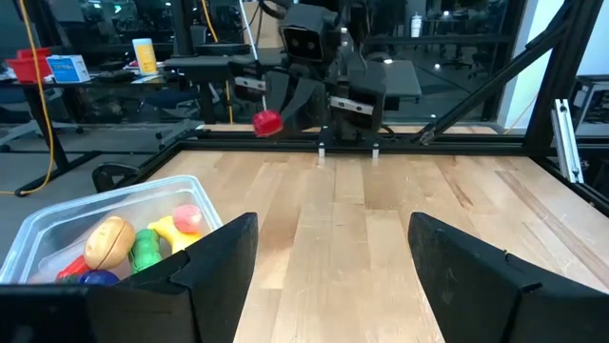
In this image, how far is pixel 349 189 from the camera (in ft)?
1.643

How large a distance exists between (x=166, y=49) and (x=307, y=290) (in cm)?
261.2

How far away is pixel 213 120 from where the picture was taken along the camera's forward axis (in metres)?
2.386

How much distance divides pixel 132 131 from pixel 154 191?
3.437m

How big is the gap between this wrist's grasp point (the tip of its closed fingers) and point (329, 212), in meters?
0.336

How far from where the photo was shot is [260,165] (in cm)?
59.0

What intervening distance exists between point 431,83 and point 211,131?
3199 millimetres

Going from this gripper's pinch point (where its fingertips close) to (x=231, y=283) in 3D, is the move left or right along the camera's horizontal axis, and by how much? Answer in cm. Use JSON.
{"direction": "left", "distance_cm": 3.0}

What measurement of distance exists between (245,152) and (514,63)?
0.524 metres

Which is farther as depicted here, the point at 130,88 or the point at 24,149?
the point at 24,149

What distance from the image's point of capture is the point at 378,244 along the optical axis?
1.243ft

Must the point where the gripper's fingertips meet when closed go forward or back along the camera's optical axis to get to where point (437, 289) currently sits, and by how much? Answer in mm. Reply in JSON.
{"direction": "back", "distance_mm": 22}

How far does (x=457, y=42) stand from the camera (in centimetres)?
319.0

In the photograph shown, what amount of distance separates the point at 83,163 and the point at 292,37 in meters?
2.951

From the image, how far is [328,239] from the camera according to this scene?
1.281 ft

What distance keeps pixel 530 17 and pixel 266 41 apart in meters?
2.829

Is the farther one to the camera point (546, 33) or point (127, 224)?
point (546, 33)

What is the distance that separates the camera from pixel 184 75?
1.026 m

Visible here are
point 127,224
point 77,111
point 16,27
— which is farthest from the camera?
point 77,111

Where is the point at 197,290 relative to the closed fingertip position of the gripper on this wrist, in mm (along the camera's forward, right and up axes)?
(-47, -32, -4)

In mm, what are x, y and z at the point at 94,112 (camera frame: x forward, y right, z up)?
(3462, -2413, 699)

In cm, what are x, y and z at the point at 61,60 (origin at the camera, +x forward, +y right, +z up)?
(173.4, -140.0, 64.9)

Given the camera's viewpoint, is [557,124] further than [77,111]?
No

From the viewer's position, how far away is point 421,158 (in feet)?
1.969

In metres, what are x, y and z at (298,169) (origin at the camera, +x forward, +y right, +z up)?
(0.570, -0.017, 0.010)

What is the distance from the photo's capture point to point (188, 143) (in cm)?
66.6

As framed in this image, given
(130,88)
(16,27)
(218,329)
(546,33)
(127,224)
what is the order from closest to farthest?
(218,329), (127,224), (546,33), (130,88), (16,27)
